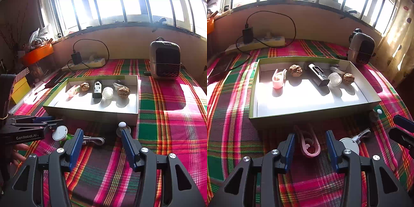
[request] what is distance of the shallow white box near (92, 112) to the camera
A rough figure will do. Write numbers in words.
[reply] nineteen centimetres
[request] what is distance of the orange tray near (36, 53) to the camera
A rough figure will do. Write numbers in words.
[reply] forty-three centimetres
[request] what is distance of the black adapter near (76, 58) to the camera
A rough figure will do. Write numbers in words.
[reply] forty-nine centimetres
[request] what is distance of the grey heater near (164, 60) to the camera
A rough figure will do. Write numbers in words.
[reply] twenty-four centimetres
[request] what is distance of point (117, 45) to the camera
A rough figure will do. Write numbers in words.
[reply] forty-eight centimetres
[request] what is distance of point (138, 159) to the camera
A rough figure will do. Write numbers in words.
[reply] seven centimetres
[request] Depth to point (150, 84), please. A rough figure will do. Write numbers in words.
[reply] twenty-eight centimetres
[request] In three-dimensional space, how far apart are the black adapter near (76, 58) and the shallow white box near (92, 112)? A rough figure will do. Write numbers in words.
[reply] forty-three centimetres
